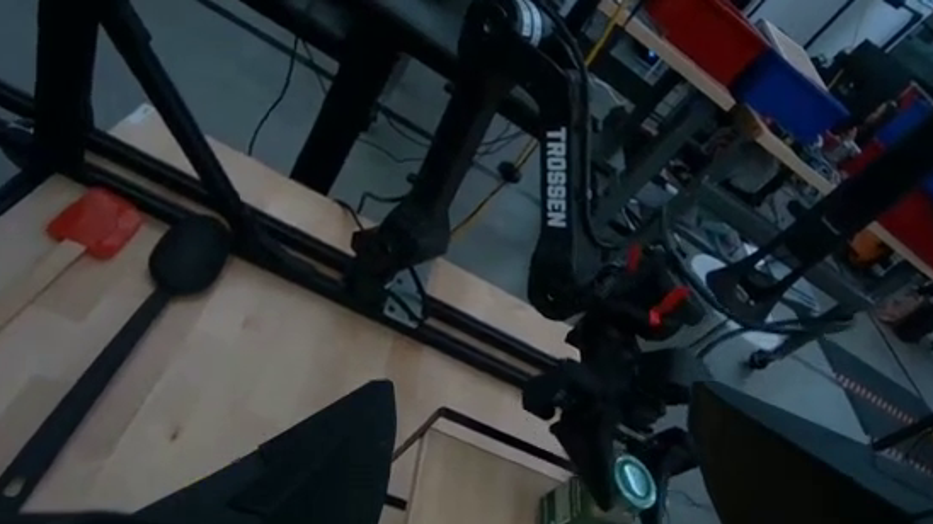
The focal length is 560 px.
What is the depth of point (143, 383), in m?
0.525
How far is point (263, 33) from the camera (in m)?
2.485
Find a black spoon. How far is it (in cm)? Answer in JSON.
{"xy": [188, 257], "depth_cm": 60.6}
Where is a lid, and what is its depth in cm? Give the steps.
Position in the image: (634, 478)
Edges: (614, 463), (654, 502)
Apparent size = sqrt((654 - 614)^2 + (502 - 463)^2) = 56 px
Physical size: about 4.3 cm
Distance = focal length * physical size / apparent size = 560 * 4.3 / 56 = 43.0 cm
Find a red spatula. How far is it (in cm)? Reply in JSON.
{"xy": [94, 228], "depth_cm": 58.5}
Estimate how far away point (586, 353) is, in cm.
51.7
